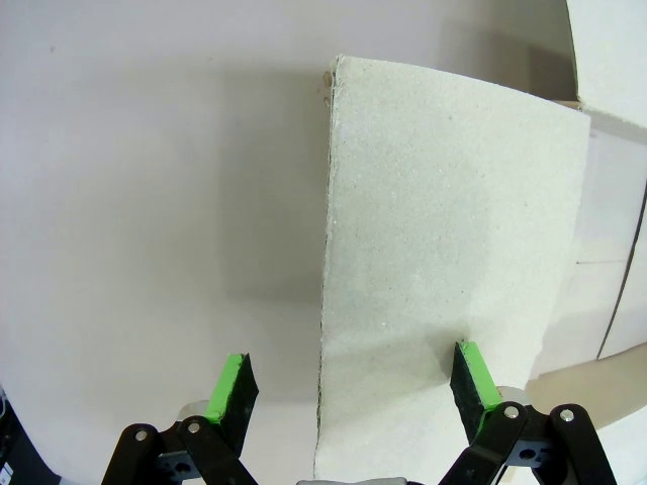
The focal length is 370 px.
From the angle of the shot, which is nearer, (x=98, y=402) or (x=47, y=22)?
(x=47, y=22)

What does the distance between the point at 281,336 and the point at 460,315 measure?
162mm

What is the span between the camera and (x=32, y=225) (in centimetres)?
21.5

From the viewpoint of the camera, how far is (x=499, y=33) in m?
0.211

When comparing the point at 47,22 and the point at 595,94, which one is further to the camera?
the point at 47,22

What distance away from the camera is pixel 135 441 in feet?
0.274

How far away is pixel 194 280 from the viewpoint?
24.6 centimetres

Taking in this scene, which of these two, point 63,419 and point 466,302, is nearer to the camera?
point 466,302

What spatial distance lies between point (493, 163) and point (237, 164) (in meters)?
0.156

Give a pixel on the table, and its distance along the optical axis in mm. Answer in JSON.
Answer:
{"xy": [153, 202], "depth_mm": 224}

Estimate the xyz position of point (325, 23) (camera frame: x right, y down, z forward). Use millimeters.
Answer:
(1, -140, 199)

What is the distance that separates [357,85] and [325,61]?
0.119 metres

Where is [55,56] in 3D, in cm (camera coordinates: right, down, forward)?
(-18.5, -13.2, 17.8)

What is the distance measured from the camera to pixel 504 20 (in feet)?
0.681

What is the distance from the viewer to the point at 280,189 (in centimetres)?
23.2

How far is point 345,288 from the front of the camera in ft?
0.421

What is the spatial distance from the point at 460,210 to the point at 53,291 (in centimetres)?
28.9

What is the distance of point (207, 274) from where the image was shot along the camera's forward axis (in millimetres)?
246
